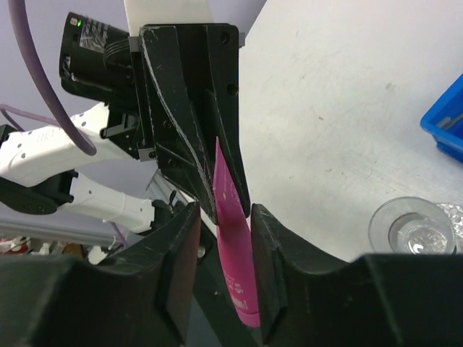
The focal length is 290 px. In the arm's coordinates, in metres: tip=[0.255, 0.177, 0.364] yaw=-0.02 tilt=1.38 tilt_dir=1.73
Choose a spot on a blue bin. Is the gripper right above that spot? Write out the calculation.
Blue bin: pixel (441, 122)
Going straight down, the gripper lands at: (230, 210)
Gap right in the image ≈ 0.093 m
Gap up in the image ≈ 0.165 m
Image right, in the arm's axes = (cos(yaw), sin(yaw)) = (cos(-0.02), sin(-0.02)) = (1.000, -0.020)
Image up, in the arm's axes = (-sin(yaw), cos(yaw)) = (0.020, 1.000)
Move = gap right × image right + gap up × image up = 0.093 × (1.000, -0.020) + 0.165 × (0.020, 1.000) = (0.096, 0.163) m
New position = tip + move = (0.255, 0.177) + (0.096, 0.163) = (0.351, 0.340) m
Length of the move = √(0.096² + 0.163²) = 0.189 m
Lined up (within 0.02 m)? 0.189 ≥ 0.02, so no
